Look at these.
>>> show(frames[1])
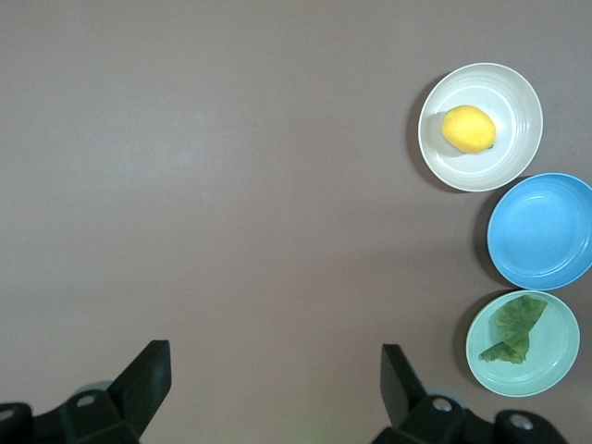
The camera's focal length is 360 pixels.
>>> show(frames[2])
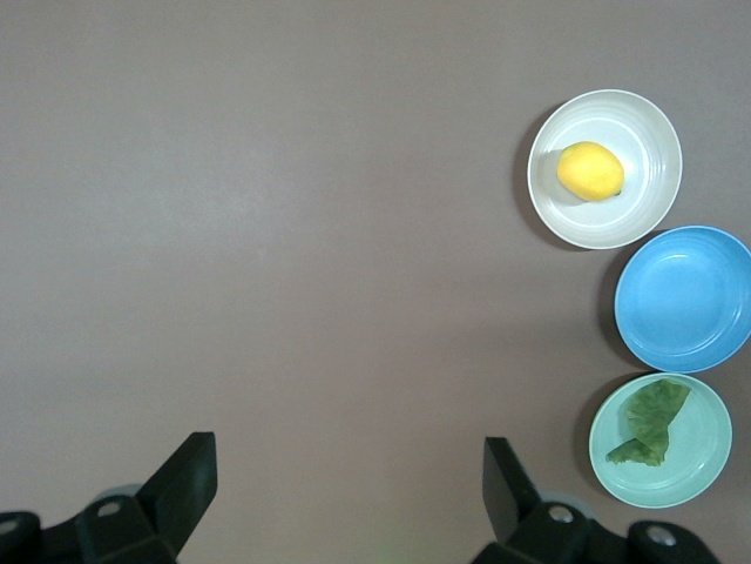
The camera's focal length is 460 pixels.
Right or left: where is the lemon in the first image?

right

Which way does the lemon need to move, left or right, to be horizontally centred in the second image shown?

left

